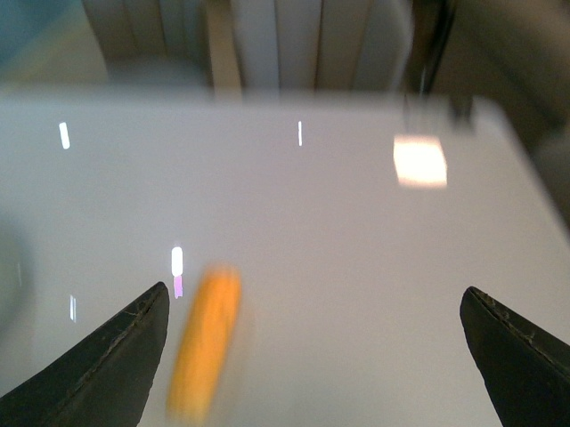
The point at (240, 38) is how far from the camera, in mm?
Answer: 907 millimeters
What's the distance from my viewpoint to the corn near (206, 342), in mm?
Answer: 342 millimeters
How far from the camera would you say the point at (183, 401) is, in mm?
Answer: 317 millimeters
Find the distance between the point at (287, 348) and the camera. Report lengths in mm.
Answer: 389 millimeters
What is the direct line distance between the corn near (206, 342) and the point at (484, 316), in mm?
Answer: 298 millimeters
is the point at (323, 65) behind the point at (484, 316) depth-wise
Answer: yes
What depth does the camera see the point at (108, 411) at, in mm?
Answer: 72 millimeters
